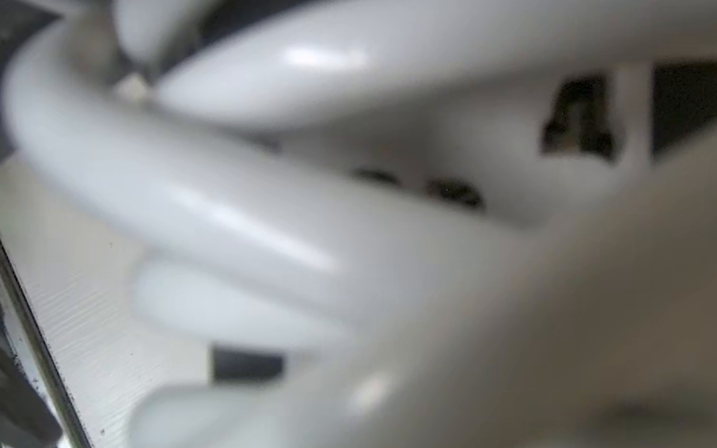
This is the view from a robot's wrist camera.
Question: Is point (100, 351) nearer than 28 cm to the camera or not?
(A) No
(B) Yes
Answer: (A) No

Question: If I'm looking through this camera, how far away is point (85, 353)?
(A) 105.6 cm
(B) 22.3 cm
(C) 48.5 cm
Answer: (C) 48.5 cm

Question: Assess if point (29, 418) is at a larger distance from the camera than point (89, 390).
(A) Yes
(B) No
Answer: (B) No

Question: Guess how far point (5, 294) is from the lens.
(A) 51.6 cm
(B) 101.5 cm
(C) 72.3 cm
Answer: (A) 51.6 cm

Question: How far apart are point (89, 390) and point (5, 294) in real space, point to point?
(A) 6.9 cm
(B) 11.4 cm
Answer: (B) 11.4 cm

